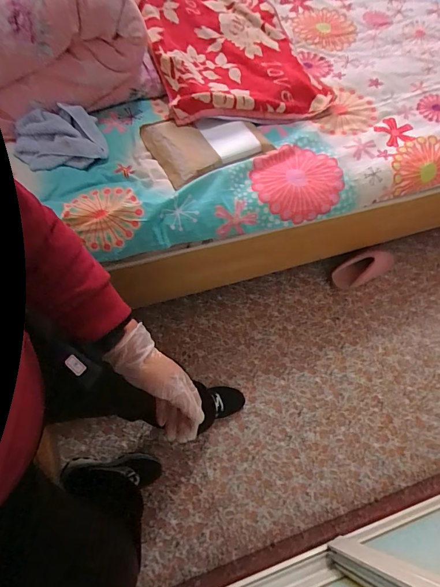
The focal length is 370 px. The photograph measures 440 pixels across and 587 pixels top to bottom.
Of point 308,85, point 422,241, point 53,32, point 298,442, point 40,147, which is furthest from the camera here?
point 422,241

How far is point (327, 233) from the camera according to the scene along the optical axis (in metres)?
0.979

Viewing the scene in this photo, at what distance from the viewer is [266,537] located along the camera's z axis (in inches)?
36.72

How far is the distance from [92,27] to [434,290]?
1.238 metres

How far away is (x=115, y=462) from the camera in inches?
36.02

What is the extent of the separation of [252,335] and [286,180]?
53.0 cm

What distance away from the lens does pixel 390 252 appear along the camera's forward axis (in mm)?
1293

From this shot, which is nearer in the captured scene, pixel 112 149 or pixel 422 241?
pixel 112 149

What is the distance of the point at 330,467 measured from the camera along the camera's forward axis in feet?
3.313

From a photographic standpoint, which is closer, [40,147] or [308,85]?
[40,147]

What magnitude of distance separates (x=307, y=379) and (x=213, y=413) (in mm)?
355

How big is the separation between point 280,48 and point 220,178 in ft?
1.551

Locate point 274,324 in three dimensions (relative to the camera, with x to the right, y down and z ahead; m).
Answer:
(0.176, 0.101, 1.187)

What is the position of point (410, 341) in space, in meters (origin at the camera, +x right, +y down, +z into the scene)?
(0.607, 0.154, 1.176)

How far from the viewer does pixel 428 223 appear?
45.33 inches

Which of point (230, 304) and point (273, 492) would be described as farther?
point (230, 304)

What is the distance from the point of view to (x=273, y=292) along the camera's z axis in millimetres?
1230

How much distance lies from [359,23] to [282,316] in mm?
917

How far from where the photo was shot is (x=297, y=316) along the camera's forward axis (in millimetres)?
1205

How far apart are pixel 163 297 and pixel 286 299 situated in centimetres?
42.7

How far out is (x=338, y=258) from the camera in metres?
1.230

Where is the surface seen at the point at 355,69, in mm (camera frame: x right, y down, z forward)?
(372, -613, 1006)

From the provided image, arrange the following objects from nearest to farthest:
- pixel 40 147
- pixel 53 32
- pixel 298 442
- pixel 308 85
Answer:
pixel 53 32
pixel 40 147
pixel 308 85
pixel 298 442
